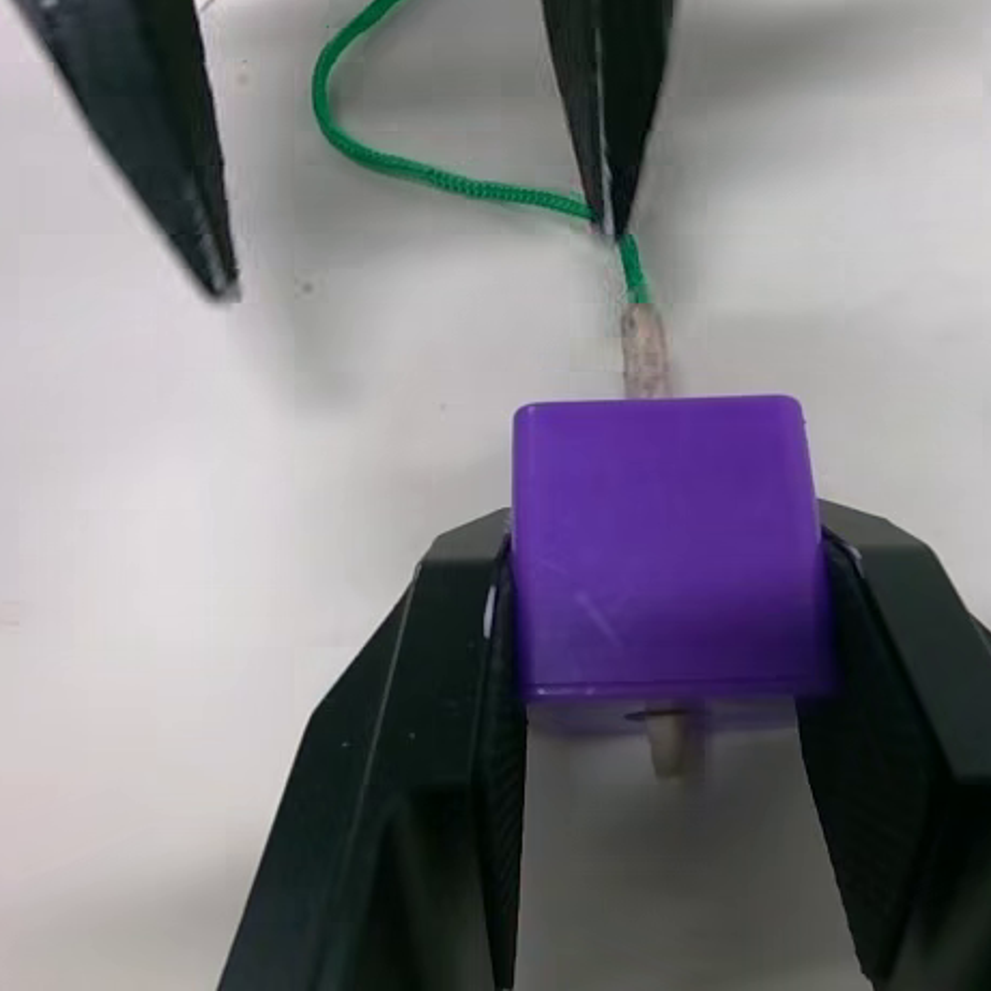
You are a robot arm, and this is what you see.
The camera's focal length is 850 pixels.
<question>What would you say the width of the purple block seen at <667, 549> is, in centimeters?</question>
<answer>around 2.7 cm</answer>
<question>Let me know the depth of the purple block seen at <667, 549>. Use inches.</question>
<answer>around 3.0 in</answer>
